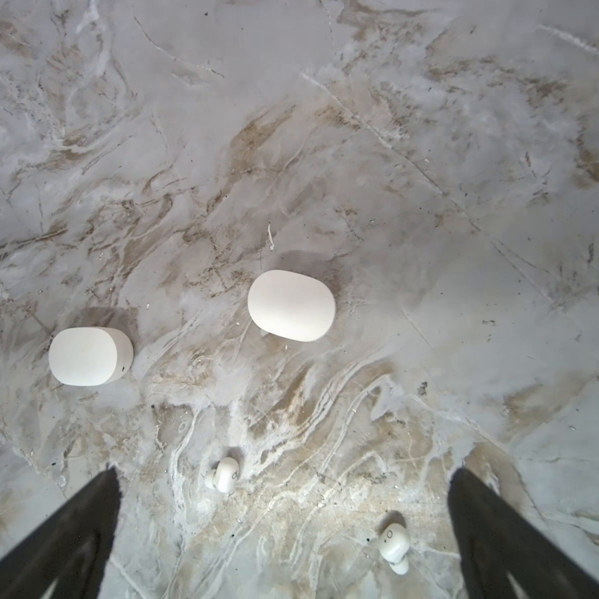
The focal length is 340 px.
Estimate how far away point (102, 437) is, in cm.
27.0
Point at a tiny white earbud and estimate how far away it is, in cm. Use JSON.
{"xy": [227, 470], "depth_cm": 23.4}
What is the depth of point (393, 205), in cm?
23.6
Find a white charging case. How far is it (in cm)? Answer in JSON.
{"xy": [90, 352], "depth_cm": 24.7}
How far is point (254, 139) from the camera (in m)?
0.259
